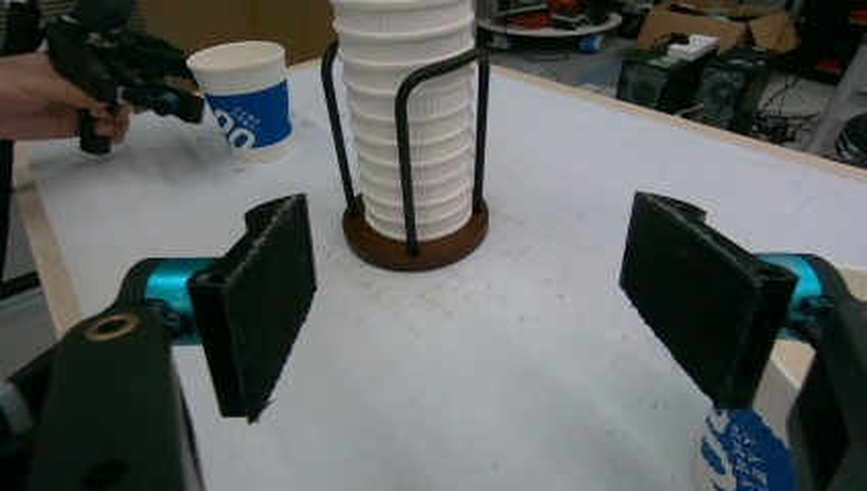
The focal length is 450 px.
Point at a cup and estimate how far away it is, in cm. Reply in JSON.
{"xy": [240, 68], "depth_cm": 36.1}
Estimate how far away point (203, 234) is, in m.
0.34
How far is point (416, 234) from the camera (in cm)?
27.9
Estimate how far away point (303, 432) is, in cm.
20.9
